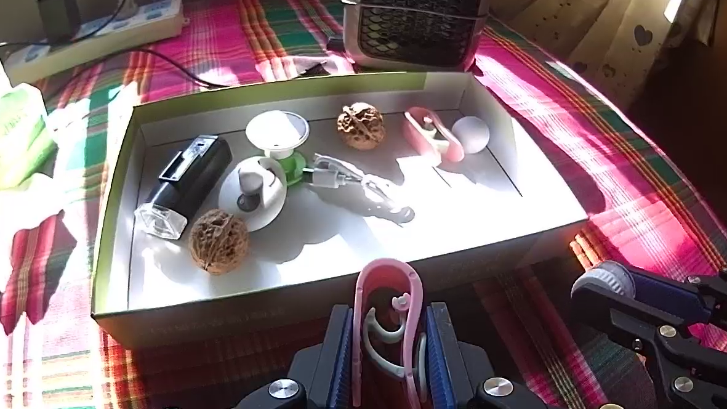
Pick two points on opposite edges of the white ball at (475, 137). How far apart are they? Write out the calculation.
Actual size ≈ 2.5 cm
Edge pixels: (462, 118), (483, 149)
Apparent size = √((483 - 462)² + (149 - 118)²) = 37 px
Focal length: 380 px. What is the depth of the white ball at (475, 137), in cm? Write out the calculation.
Depth = focal length × actual size / apparent size = 380 × 2.5 / 37 = 25.7 cm
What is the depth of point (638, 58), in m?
0.684
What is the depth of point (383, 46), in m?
0.287
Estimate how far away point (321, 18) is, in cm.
38.7
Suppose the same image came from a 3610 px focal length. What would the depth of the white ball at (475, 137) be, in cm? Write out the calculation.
Depth = focal length × actual size / apparent size = 3610 × 2.5 / 37 = 243.9 cm
